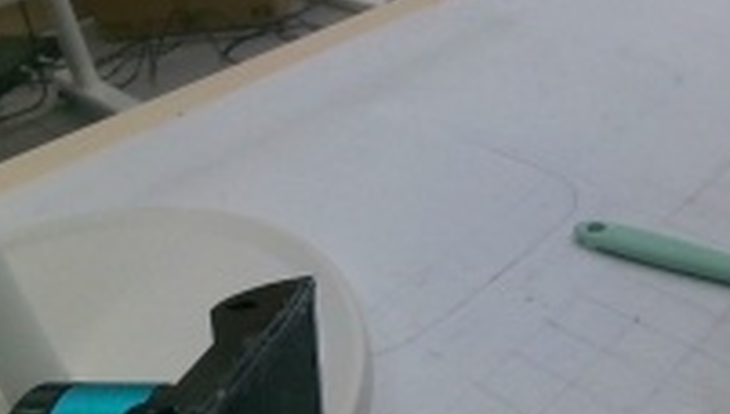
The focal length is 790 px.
<question>From the camera's point of view, is point [430, 266] more than 0.2 meters away?</question>
<answer>yes</answer>
<question>Point [488, 19] and point [132, 88]: which of them is farther from the lens? Reply in plain English.</question>
<answer>Given point [488, 19] and point [132, 88], the farther one from the lens is point [132, 88].</answer>
<question>How far into the scene is point [38, 41], counting from the camera? Reply in plain English.</question>
<answer>From the viewpoint of this photo, point [38, 41] is 2.360 meters away.</answer>
<question>Range to point [299, 303]? Reply in plain English.</question>
<answer>Looking through the camera, point [299, 303] is about 0.103 meters away.</answer>
<question>Estimate how far from the lens point [16, 27] is. Reply in plain English.</question>
<answer>The distance from the camera to point [16, 27] is 2.373 meters.</answer>
<question>Compute the norm of the vector from point [16, 27] to point [430, 266]. Reply in plain English.</question>
<answer>Point [16, 27] and point [430, 266] sit about 2.326 meters from each other.</answer>
<question>How far from the camera would you say point [172, 252] is? Reply in plain English.</question>
<answer>From the lens, point [172, 252] is about 0.322 meters away.</answer>
<question>Distance, point [488, 19] to point [172, 252]? Reply in plain English.</question>
<answer>Measured in 3D, the distance from point [488, 19] to point [172, 252] is 0.292 meters.</answer>
